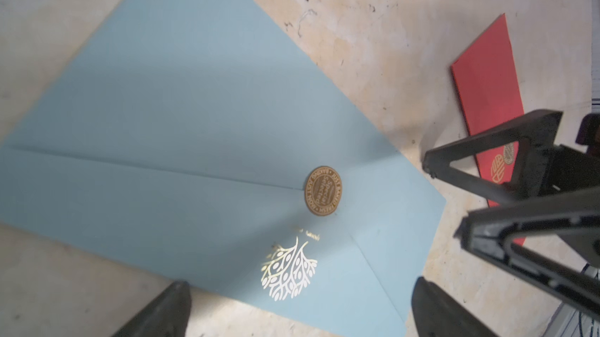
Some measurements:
Operator: Distance from the end of the fingers to the light blue envelope at (205, 114), please. (in inches)
Robot: 3.0 in.
